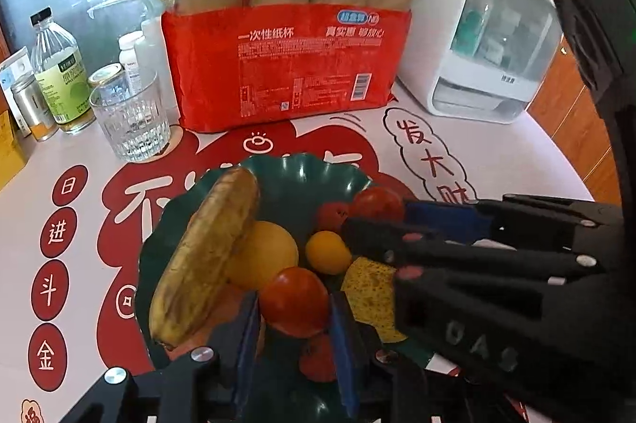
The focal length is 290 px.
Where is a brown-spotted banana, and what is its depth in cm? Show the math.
Position in the image: (207, 257)
Edge pixels: (177, 244), (229, 270)
Size in pixels = √((229 - 177)² + (270 - 244)²) = 58 px
Actual size ≈ 2.9 cm
Distance = focal length × actual size / size in pixels = 290 × 2.9 / 58 = 14.5 cm
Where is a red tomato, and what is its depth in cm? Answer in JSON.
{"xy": [295, 302], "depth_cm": 11.2}
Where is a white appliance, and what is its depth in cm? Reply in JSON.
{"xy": [481, 26], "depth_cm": 25.7}
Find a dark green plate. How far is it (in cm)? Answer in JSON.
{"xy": [297, 177], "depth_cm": 26.7}
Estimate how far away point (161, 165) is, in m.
0.296
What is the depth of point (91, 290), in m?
0.214
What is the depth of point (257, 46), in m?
0.239
